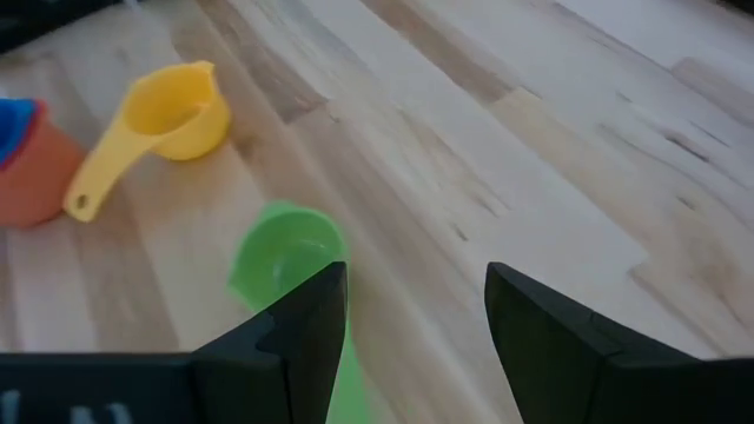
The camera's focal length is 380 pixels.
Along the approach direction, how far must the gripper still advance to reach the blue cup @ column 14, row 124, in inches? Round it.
About 6 inches along the axis.
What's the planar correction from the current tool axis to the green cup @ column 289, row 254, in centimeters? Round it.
Move the gripper 7 centimeters left and 5 centimeters down.
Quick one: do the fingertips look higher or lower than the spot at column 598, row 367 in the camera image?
In the camera image, the fingertips appear higher than the spot at column 598, row 367.
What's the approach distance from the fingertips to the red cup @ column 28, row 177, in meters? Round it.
It's 0.15 meters.
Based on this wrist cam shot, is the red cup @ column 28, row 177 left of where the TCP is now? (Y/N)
Y
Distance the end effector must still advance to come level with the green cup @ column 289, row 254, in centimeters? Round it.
Around 12 centimeters to go.
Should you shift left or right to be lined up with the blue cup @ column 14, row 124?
Looks like left.
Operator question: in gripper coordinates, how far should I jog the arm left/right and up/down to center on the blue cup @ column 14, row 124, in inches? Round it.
Aligning the claw with the blue cup @ column 14, row 124 in the gripper's frame takes 10 inches left and 1 inch up.
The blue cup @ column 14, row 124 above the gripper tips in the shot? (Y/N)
Y.
